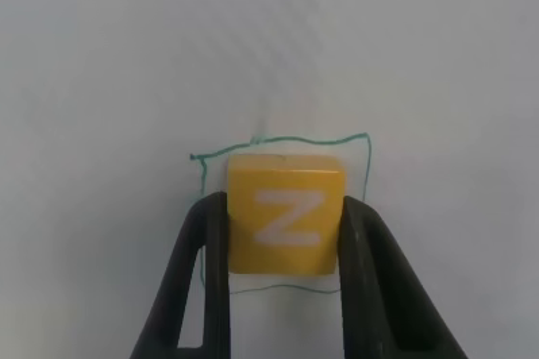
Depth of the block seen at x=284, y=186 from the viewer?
Roughly 11.0 cm.
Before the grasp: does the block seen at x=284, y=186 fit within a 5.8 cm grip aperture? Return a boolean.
True
